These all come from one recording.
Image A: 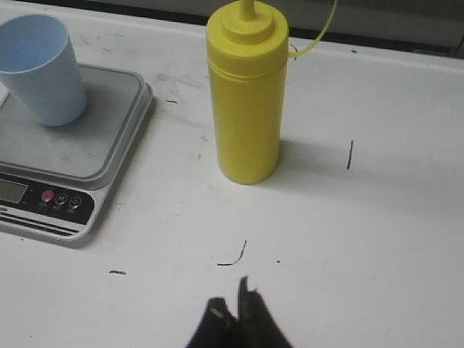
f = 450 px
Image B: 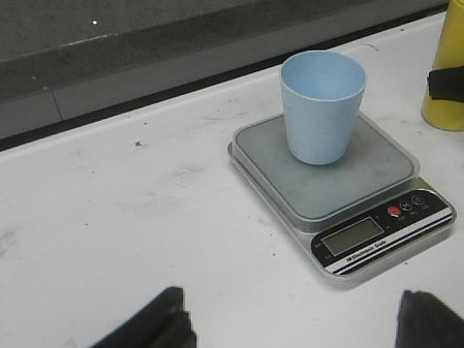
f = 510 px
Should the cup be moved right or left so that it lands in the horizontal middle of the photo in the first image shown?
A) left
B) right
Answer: B) right
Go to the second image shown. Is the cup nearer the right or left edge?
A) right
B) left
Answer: A) right
